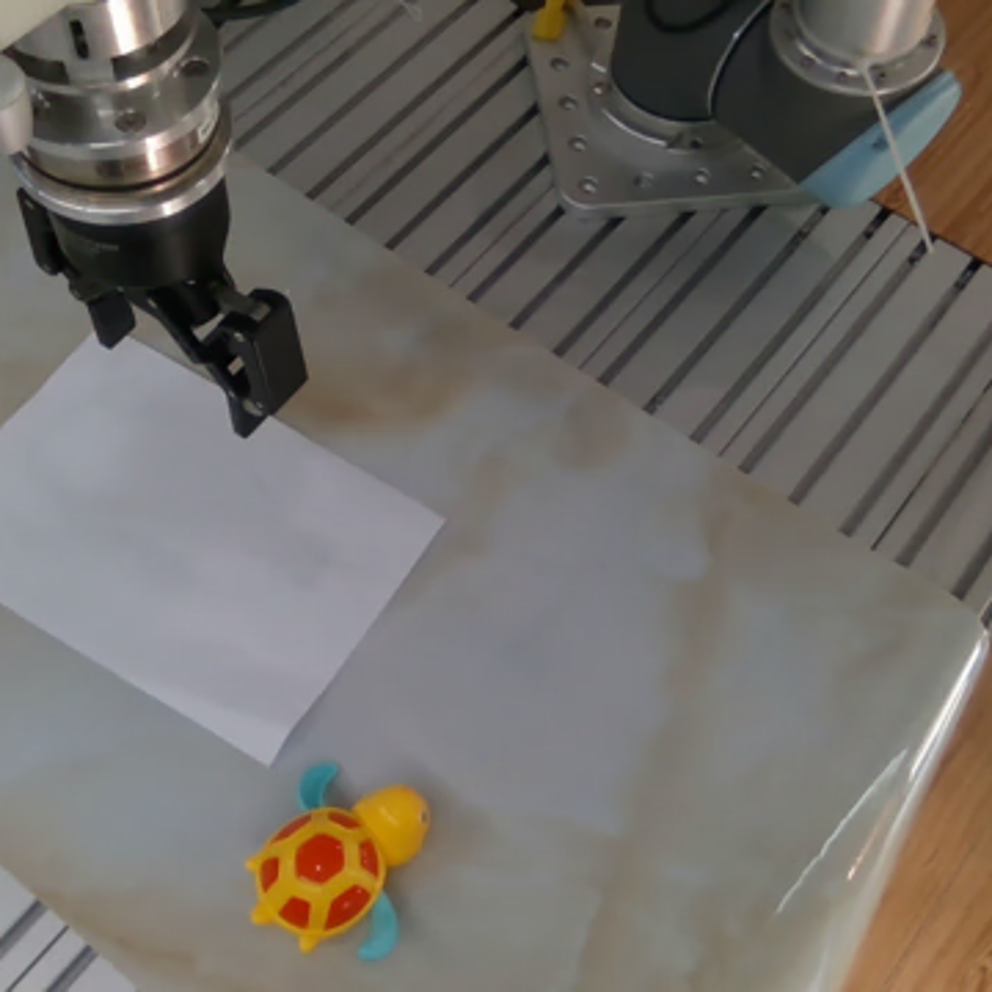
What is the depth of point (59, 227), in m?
0.52
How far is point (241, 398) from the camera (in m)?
0.59
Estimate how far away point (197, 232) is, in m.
0.52
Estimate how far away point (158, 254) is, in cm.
51.9
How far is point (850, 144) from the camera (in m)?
0.86
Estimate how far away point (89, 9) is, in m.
0.42
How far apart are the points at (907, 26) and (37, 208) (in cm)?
54.2
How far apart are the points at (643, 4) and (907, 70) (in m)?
0.20
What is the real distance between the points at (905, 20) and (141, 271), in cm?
52.5
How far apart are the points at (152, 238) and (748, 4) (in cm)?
56.5
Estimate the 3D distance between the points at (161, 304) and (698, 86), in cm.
53.4
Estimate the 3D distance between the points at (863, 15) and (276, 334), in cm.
46.1
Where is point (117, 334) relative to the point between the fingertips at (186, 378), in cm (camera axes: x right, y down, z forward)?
-3.7, -2.4, 0.8
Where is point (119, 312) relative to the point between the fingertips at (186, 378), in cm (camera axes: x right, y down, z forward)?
-3.4, -3.4, 0.0
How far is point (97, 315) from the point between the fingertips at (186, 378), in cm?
5.3
